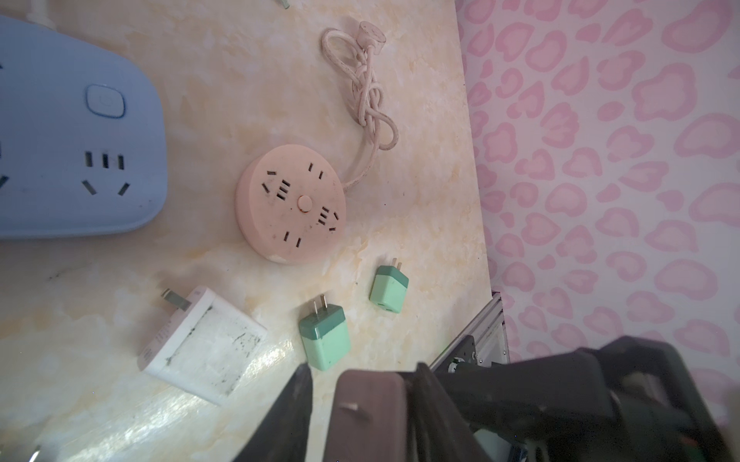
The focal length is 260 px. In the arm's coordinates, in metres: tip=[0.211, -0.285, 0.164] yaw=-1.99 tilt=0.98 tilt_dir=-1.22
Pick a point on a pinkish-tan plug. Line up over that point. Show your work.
Pinkish-tan plug: pixel (367, 404)
Going straight down, the gripper lands at: (231, 328)
Gap right in the picture ≈ -0.016 m (measured in the arm's xy plane; from this camera angle, the point appears right of the landing spot)
Gap up in the picture ≈ 0.002 m
Picture right, in the arm's axes = (cos(yaw), sin(yaw)) = (cos(-1.99), sin(-1.99)) = (-0.407, -0.913)
Picture up, in the arm's axes = (-sin(yaw), cos(yaw)) = (0.913, -0.407)
Move = gap right × picture right + gap up × picture up = -0.016 × (-0.407, -0.913) + 0.002 × (0.913, -0.407) = (0.008, 0.014) m
Goal = tip + move = (0.211, -0.285) + (0.008, 0.014) = (0.219, -0.271) m
Distance to move = √(0.008² + 0.014²) = 0.016 m
Lined up to begin with (within 0.02 m)? 0.016 < 0.02, so yes
